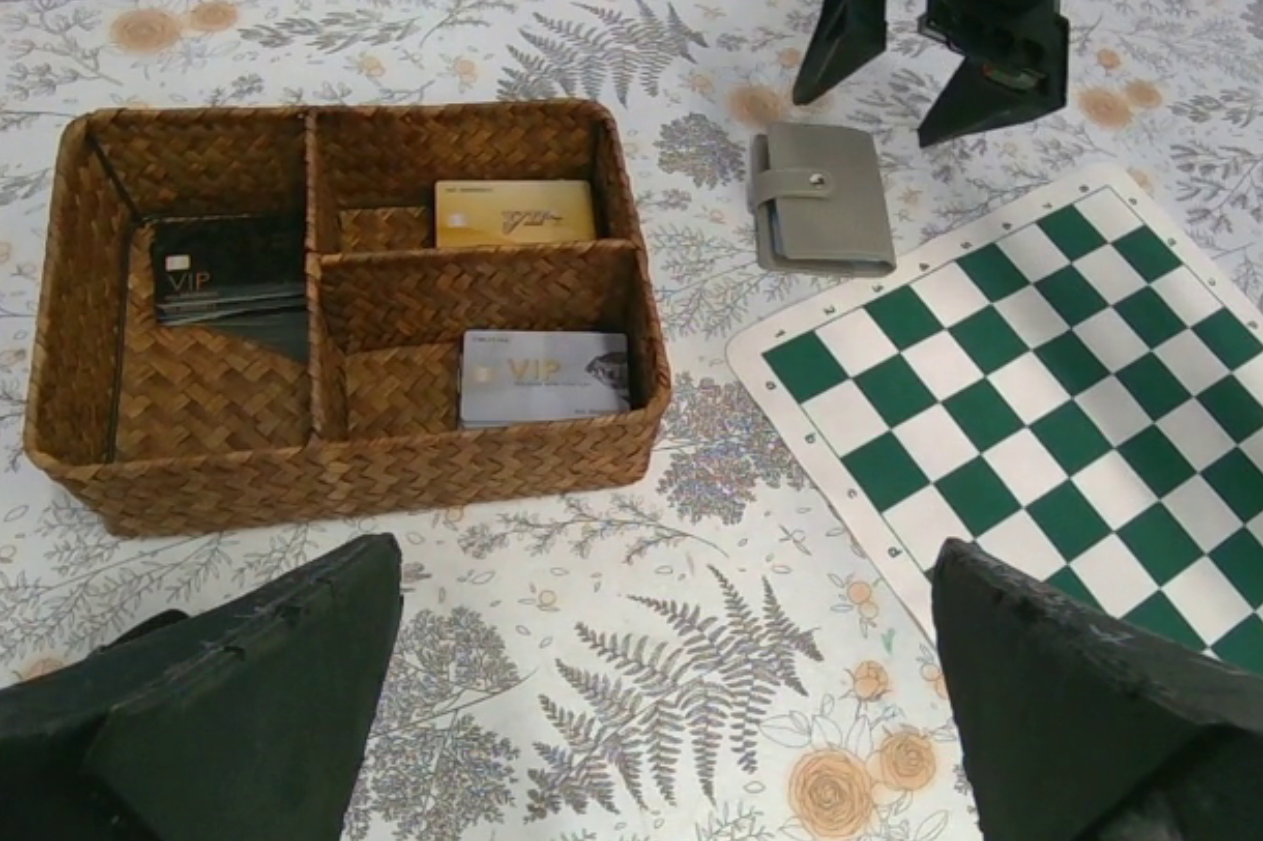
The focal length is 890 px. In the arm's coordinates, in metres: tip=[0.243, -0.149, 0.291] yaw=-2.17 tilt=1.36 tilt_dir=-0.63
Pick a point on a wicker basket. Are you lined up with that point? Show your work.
Wicker basket: pixel (330, 454)
Going straight down, the gripper lands at: (573, 779)
Offset right in the picture ≈ -0.109 m
Offset up in the picture ≈ 0.114 m
Picture right, in the arm's axes = (cos(yaw), sin(yaw)) = (cos(-2.17), sin(-2.17)) = (-0.564, -0.826)
Picture up, in the arm's axes = (-sin(yaw), cos(yaw)) = (0.826, -0.564)
Move = offset right · picture right + offset up · picture up = -0.109 · (-0.564, -0.826) + 0.114 · (0.826, -0.564) = (0.156, 0.026) m
Target = tip + move = (0.243, -0.149) + (0.156, 0.026) = (0.399, -0.123) m
Length of the move = √(0.156² + 0.026²) = 0.158 m
Lined up (within 0.02 m)? 0.158 ≥ 0.02, so no
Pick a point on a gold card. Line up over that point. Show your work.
Gold card: pixel (495, 212)
Going straight down, the gripper lands at: (573, 779)
Offset right in the picture ≈ -0.060 m
Offset up in the picture ≈ 0.288 m
Picture right, in the arm's axes = (cos(yaw), sin(yaw)) = (cos(-2.17), sin(-2.17)) = (-0.564, -0.826)
Picture up, in the arm's axes = (-sin(yaw), cos(yaw)) = (0.826, -0.564)
Move = offset right · picture right + offset up · picture up = -0.060 · (-0.564, -0.826) + 0.288 · (0.826, -0.564) = (0.272, -0.113) m
Target = tip + move = (0.243, -0.149) + (0.272, -0.113) = (0.515, -0.262) m
Length of the move = √(0.272² + (-0.113)²) = 0.295 m
Lined up already (within 0.02 m)? 0.295 ≥ 0.02, so no
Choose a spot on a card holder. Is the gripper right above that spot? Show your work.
Card holder: pixel (818, 197)
Going straight down, the gripper lands at: (573, 779)
Offset right in the picture ≈ 0.128 m
Offset up in the picture ≈ 0.330 m
Picture right, in the arm's axes = (cos(yaw), sin(yaw)) = (cos(-2.17), sin(-2.17)) = (-0.564, -0.826)
Picture up, in the arm's axes = (-sin(yaw), cos(yaw)) = (0.826, -0.564)
Move = offset right · picture right + offset up · picture up = 0.128 · (-0.564, -0.826) + 0.330 · (0.826, -0.564) = (0.200, -0.292) m
Target = tip + move = (0.243, -0.149) + (0.200, -0.292) = (0.443, -0.441) m
Length of the move = √(0.200² + (-0.292)²) = 0.354 m
Lined up (within 0.02 m)? 0.354 ≥ 0.02, so no
